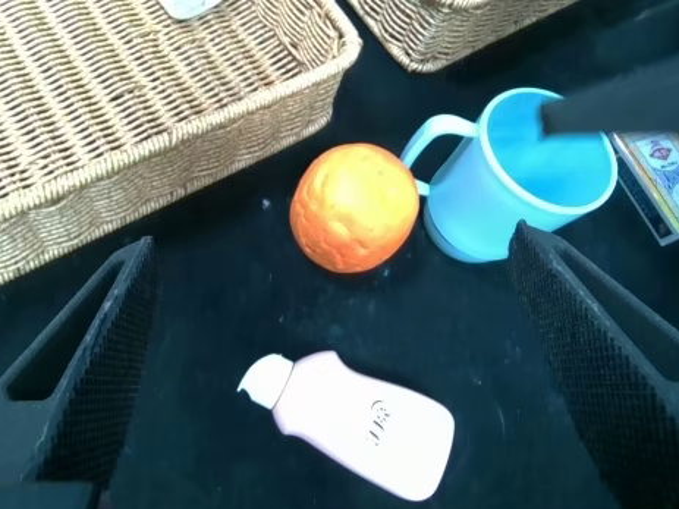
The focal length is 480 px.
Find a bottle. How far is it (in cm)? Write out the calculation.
Location: (371, 423)
Endpoints: (257, 361), (445, 464)
Size in pixels = √((445 − 257)² + (464 − 361)²) = 214 px
Physical size ≈ 11.2 cm
Distance from the camera = focal length × physical size / size in pixels = 480 × 11.2 / 214 = 25.1 cm
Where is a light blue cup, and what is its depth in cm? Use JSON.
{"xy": [483, 184], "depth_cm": 25.2}
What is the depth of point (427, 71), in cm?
38.2
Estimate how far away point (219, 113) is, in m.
0.253
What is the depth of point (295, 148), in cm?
33.5
